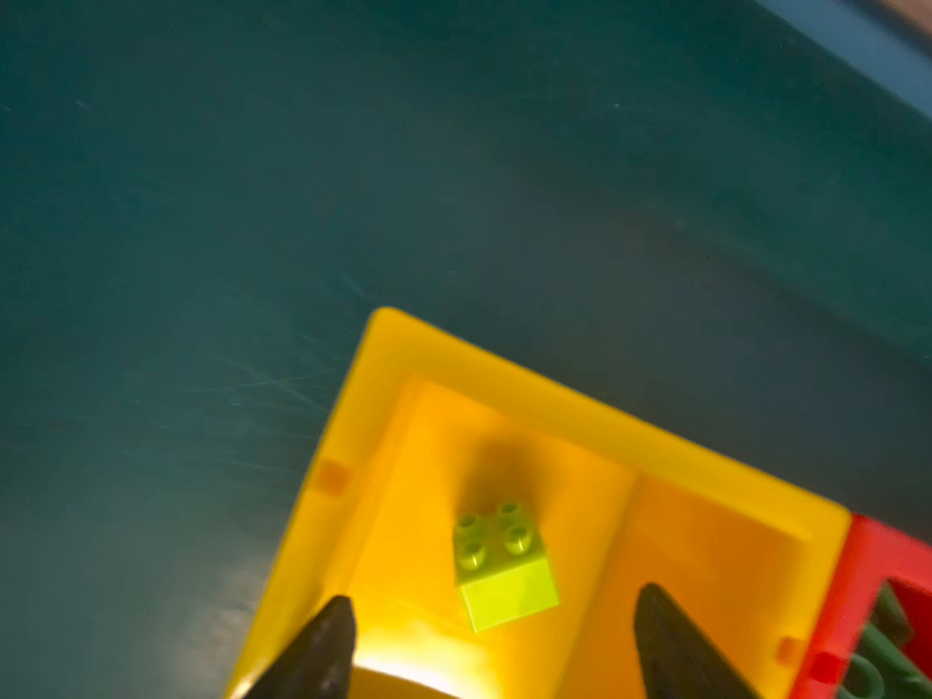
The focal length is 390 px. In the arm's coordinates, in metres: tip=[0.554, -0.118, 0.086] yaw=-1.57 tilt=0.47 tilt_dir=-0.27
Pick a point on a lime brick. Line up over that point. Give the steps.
Lime brick: pixel (505, 572)
Going straight down, the gripper lands at: (469, 487)
Gap right in the image ≈ 0.009 m
Gap up in the image ≈ -0.015 m
Image right, in the arm's axes = (cos(yaw), sin(yaw)) = (cos(-1.57), sin(-1.57)) = (0.001, -1.000)
Image up, in the arm's axes = (-sin(yaw), cos(yaw)) = (1.000, 0.001)
Move = gap right × image right + gap up × image up = 0.009 × (0.001, -1.000) + (-0.015) × (1.000, 0.001) = (-0.015, -0.009) m
New position = tip + move = (0.554, -0.118) + (-0.015, -0.009) = (0.539, -0.127) m
Distance to move = √((-0.015)² + (-0.009)²) = 0.017 m
Lined up to begin with (within 0.02 m)? 0.017 < 0.02, so yes
